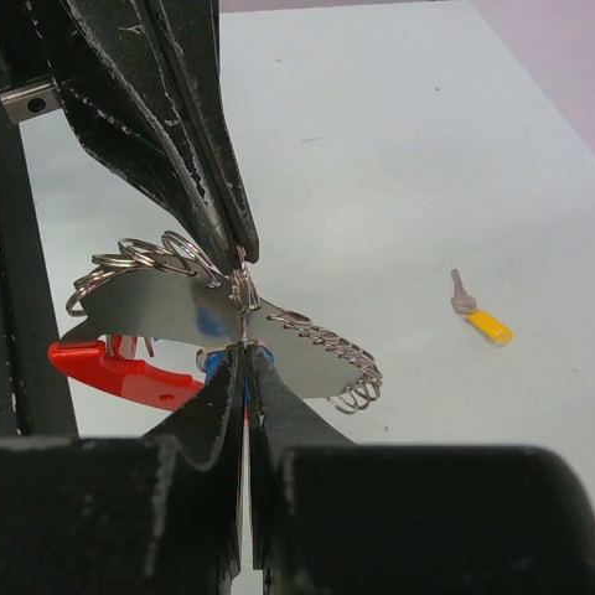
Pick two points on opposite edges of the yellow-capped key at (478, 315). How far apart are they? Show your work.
Actual size ~ 7.0 cm
Edges: (455, 289), (503, 343)
Size in the image = sqrt((503 - 455)**2 + (343 - 289)**2) = 72 px
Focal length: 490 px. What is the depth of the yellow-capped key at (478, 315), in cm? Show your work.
Distance from the camera = focal length * actual size / size in the image = 490 * 7.0 / 72 = 47.6 cm
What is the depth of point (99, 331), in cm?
15.9
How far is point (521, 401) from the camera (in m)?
0.449
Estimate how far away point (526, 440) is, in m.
0.431
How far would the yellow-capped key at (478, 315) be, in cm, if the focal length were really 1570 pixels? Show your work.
Distance from the camera = focal length * actual size / size in the image = 1570 * 7.0 / 72 = 152.6 cm
